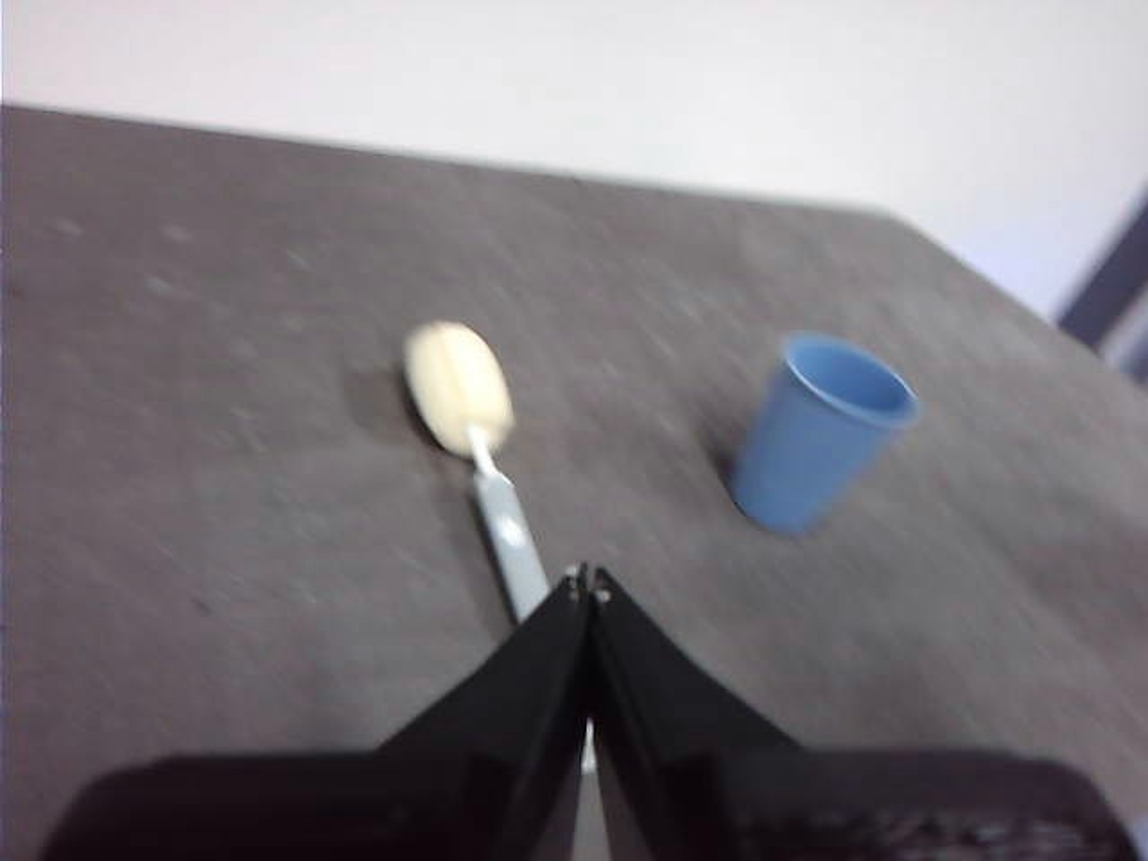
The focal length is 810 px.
If air were blown at the cup @ 834,408 from the photo's middle outward, which way would the cup @ 834,408 be pushed, right or left? Right.
Which way, left or right in the camera's view, would the cup @ 834,408 move if kicked on the side turned toward the grey handle @ 524,574? Right.
